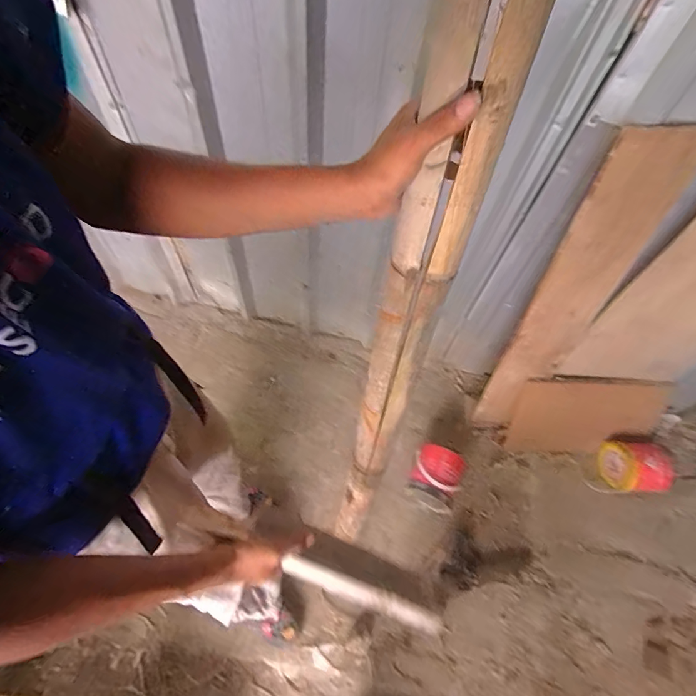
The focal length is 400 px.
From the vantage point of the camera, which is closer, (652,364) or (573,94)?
(573,94)

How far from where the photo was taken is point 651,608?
45.12 inches

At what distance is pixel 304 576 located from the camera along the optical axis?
52.8 cm

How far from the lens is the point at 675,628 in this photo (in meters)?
1.117

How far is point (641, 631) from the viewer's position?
111.1 centimetres

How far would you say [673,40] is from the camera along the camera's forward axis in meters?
0.618

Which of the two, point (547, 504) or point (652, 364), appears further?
point (547, 504)

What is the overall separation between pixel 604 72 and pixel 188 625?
1577 mm

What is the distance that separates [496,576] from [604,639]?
1.005 feet

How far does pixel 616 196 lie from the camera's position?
78.7cm

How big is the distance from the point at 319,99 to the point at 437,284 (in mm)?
648

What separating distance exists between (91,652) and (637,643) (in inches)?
57.67

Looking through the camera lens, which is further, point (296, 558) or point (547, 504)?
point (547, 504)

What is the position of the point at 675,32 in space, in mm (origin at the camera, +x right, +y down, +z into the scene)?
(503, -484, 609)

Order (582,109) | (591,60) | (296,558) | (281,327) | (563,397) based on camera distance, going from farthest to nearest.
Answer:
(281,327) > (563,397) > (582,109) > (591,60) > (296,558)

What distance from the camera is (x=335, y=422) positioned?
4.533 feet

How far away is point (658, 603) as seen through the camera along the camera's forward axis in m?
1.154

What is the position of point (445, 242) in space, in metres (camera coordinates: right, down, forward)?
(0.090, -0.097, 0.364)

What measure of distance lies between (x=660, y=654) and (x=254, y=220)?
151.6 cm

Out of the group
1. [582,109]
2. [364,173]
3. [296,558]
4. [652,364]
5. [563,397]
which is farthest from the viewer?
[563,397]

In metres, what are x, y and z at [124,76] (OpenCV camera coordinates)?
(-0.477, -0.580, 0.846)

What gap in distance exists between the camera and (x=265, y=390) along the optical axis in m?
1.460

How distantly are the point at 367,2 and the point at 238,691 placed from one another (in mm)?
1562
